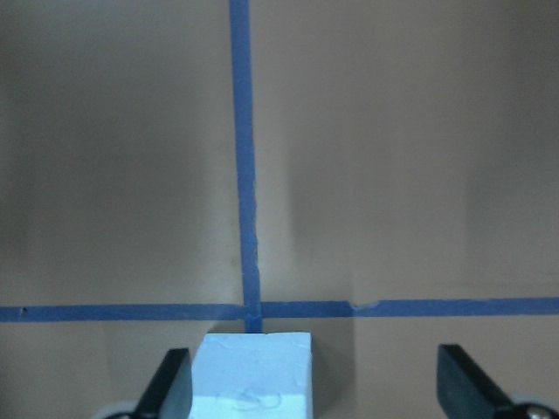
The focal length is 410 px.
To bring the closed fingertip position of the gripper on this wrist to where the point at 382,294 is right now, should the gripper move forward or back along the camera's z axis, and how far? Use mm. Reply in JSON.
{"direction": "forward", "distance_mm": 62}

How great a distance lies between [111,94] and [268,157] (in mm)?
90

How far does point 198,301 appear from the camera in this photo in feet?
0.76

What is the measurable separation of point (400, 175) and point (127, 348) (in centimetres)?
18.5

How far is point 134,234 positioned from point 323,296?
111 mm

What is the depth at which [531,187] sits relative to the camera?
20.5 cm

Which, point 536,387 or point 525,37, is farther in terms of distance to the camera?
point 536,387

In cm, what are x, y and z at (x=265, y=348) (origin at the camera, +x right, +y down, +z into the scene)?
(-0.9, 7.3, 21.3)

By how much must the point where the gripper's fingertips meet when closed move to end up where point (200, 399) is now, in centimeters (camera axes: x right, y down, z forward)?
(-4.7, 2.5, 1.6)

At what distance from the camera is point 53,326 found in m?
0.24

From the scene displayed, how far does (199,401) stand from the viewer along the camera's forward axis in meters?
0.18

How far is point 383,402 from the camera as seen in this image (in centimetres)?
23.4

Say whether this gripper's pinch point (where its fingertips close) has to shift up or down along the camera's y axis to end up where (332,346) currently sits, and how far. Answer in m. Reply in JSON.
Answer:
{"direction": "down", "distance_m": 0.020}

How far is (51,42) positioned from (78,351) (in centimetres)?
17.6

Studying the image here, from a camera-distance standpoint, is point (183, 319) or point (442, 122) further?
point (183, 319)

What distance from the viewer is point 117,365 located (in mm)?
243

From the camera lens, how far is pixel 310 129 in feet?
0.69

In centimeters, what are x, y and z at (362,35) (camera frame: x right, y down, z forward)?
(4.0, -8.5, 19.9)

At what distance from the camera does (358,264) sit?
0.22 metres

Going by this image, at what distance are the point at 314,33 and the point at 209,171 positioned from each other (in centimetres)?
8.8

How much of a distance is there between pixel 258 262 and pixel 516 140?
0.15m

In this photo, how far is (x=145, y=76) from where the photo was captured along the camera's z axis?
0.21 m

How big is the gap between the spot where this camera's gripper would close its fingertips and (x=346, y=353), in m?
0.08

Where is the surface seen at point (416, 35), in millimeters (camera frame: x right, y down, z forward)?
(65, -85, 197)

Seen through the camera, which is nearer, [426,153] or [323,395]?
[426,153]
